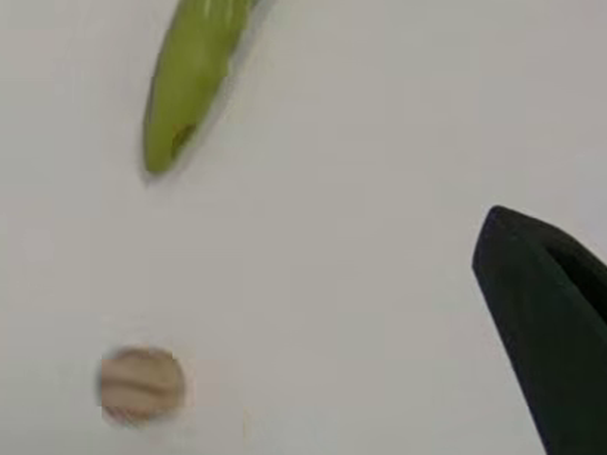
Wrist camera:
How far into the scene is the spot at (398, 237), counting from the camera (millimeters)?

386

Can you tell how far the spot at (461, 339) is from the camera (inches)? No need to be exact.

15

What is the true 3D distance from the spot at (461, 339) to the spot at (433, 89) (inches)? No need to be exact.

4

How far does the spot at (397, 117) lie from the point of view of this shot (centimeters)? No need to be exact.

39

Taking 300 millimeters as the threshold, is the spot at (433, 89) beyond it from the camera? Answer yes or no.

yes

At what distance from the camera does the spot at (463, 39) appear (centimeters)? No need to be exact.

39

